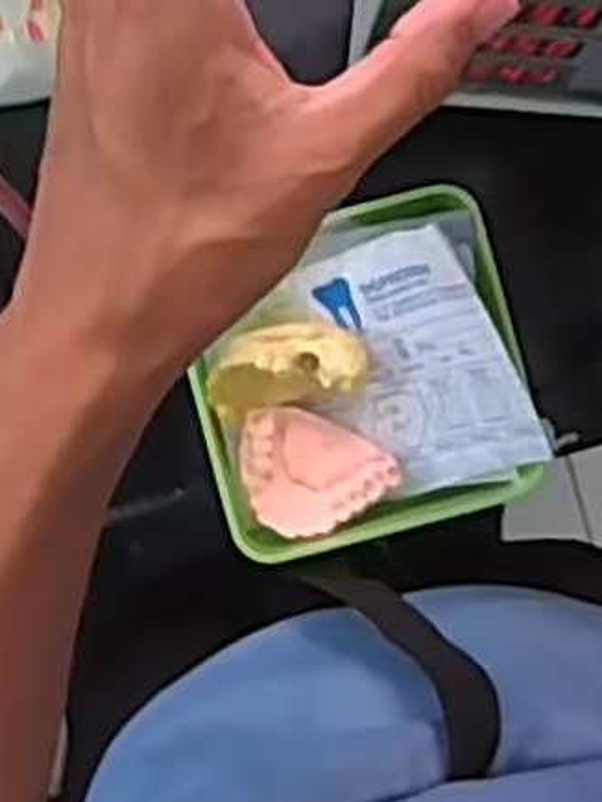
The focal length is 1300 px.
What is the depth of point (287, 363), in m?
0.54
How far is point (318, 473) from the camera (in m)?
0.55
